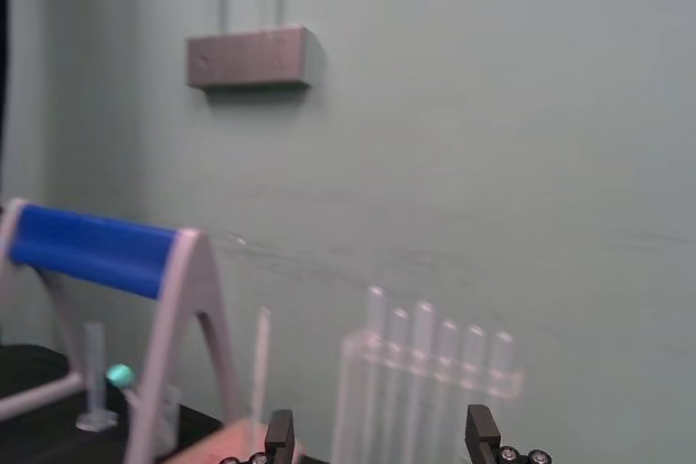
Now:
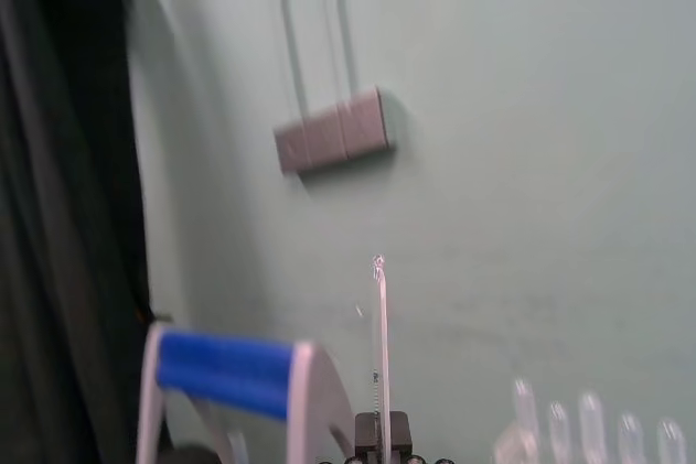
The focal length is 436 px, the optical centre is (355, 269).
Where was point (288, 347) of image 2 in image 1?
[170, 232]
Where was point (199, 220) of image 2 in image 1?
[77, 116]
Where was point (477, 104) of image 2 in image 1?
[389, 65]
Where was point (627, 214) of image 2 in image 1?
[486, 190]
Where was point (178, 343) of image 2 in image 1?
[41, 217]
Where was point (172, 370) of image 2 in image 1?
[30, 244]
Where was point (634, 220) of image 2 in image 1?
[491, 197]
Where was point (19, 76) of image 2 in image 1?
out of view
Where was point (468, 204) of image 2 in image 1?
[362, 156]
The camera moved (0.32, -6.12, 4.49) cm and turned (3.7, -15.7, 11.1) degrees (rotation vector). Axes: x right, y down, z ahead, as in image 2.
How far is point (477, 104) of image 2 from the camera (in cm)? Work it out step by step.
Same point in image 1: (389, 65)
Lens distortion: small
With the camera's turn undone = (389, 65) rotated by (-3.7, 15.7, -11.1) degrees = (472, 75)
Disparity in y = 75 - 104 = -29 px
Pixels from centre = 75 - 269 = -194 px
Depth = (focal length · move down - pixels from centre · move ahead) / disparity = (436 · (-6.12) - (-194) · 4.49) / (-29) = (-2668.32 - (-871.06)) / (-29) = -1797.26 / (-29) = 62.0 cm
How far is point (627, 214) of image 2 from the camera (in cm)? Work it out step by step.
Same point in image 1: (486, 190)
Lens distortion: small
With the camera's turn undone = (486, 190) rotated by (-3.7, 15.7, -11.1) degrees = (610, 172)
Disparity in y = 172 - 214 = -42 px
Pixels from centre = 172 - 269 = -97 px
Depth = (focal length · move down - pixels from centre · move ahead) / disparity = (436 · (-6.12) - (-97) · 4.49) / (-42) = (-2668.32 - (-435.53)) / (-42) = -2232.79 / (-42) = 53.2 cm
